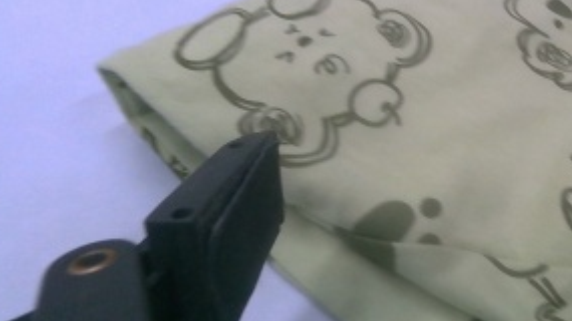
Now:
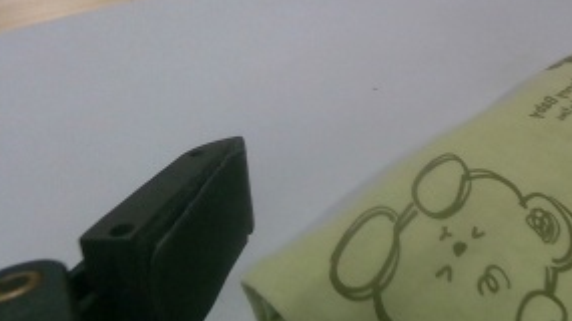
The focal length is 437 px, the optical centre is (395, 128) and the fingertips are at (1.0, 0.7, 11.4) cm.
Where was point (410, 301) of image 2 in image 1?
[247, 74]
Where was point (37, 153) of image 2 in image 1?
out of view
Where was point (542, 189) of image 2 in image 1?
[399, 7]
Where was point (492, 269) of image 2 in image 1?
[332, 57]
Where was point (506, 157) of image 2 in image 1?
out of view
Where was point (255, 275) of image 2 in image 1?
[113, 59]
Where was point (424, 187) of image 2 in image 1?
out of view
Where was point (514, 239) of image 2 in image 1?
[362, 40]
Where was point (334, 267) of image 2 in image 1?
[179, 47]
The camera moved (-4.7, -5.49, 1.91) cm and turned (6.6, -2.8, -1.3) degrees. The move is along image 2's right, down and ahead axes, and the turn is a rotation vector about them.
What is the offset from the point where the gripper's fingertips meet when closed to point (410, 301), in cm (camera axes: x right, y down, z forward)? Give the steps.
In image 1: (247, 74)
Lens distortion: small
Corrected for the turn = (247, 74) rotated by (-6.6, 2.8, 1.3) degrees = (272, 122)
Parallax in y = 122 - 301 = -179 px
Pixels from centre = 122 - 128 = -6 px
Depth = (focal length × move down - pixels from centre × move ahead) / parallax = (437 × (-5.49) - (-6) × 1.91) / (-179) = (-2399.13 - (-11.46)) / (-179) = -2387.67 / (-179) = 13.3 cm
Right of the camera = (x - centre x) × depth / focal length = (410 - 395) × 13.3 / 437 = 0.5 cm
Down from the camera = (y - centre y) × depth / focal length = (301 - 128) × 13.3 / 437 = 5.3 cm
From the fingertips = (right, down, depth) - fingertips = (0.5, 5.3, 13.3) - (1.0, 0.7, 11.4) = (-0.5, 4.6, 1.9) cm
Between the fingers? no
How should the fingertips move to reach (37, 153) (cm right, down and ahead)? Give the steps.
In image 1: out of view, so can't triangulate
Depth by eye ≈ 19.7 cm
Right of the camera ≈ -16.4 cm
Down from the camera ≈ 1.2 cm
From the fingertips = (right, down, depth) - fingertips = (-16.4, 1.2, 19.7) - (1.0, 0.7, 11.4) = (-17.4, 0.5, 8.3) cm
Between the fingers? no
